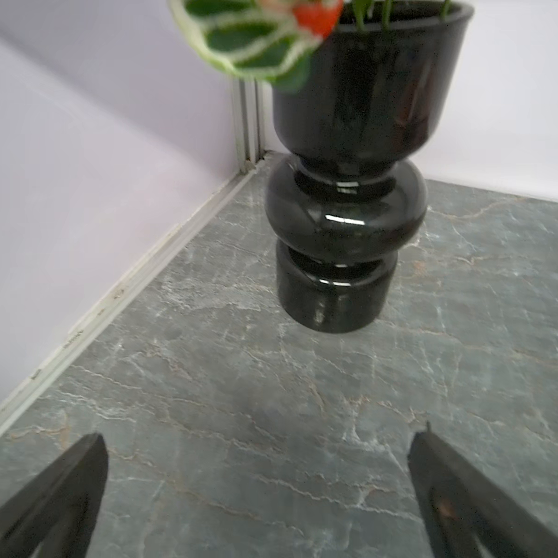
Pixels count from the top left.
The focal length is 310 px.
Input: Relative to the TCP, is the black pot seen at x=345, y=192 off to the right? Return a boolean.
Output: True
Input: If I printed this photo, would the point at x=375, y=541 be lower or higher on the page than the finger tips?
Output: The point at x=375, y=541 is lower in the photo.
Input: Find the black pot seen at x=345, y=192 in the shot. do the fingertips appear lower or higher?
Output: In the shot, the fingertips appear lower than the black pot seen at x=345, y=192.
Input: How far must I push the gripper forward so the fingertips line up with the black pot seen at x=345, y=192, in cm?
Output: The black pot seen at x=345, y=192 is 12.3 centimetres ahead.
